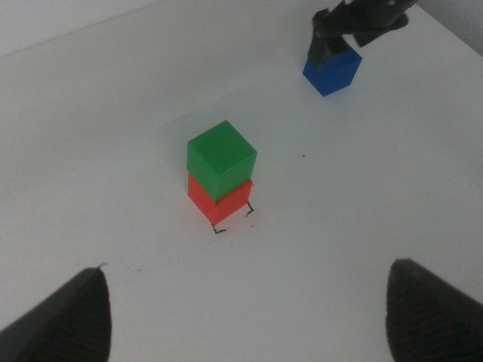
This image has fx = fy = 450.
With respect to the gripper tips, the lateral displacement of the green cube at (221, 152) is 0.5 inches left.
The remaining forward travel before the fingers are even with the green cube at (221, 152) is 12.4 inches.
